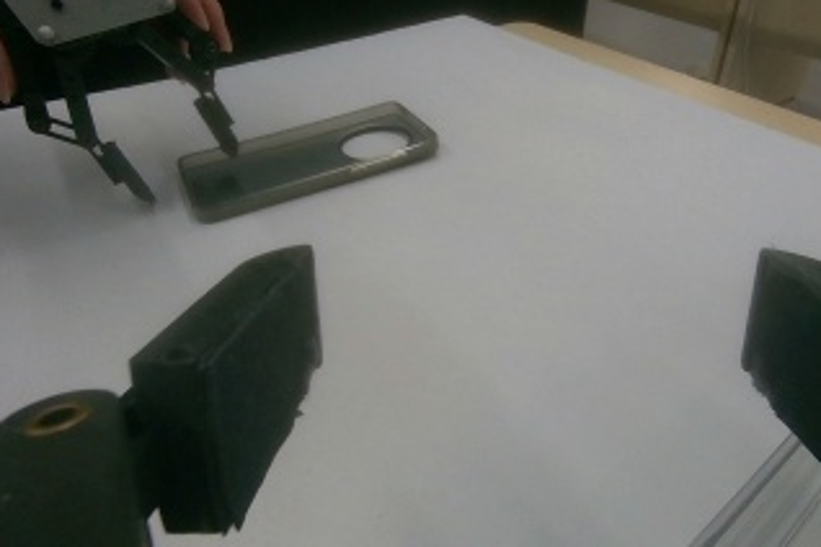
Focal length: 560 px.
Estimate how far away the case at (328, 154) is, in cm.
37.6
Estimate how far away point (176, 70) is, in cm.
33.2
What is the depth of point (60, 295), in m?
0.28
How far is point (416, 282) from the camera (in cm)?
28.8
